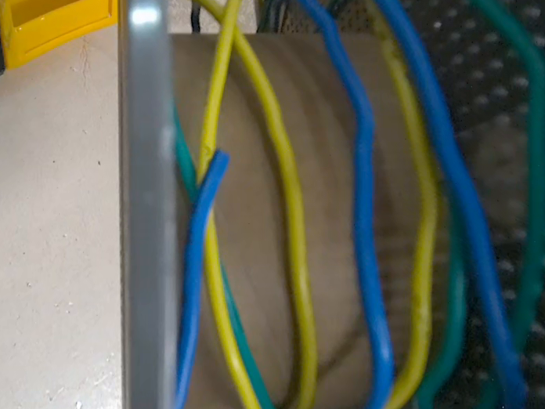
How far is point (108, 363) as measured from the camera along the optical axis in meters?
0.405

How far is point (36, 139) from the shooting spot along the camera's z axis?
1.294ft

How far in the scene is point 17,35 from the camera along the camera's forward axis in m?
0.351

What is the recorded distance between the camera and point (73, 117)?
0.420 m

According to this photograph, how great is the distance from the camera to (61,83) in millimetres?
417

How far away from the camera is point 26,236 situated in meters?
0.377
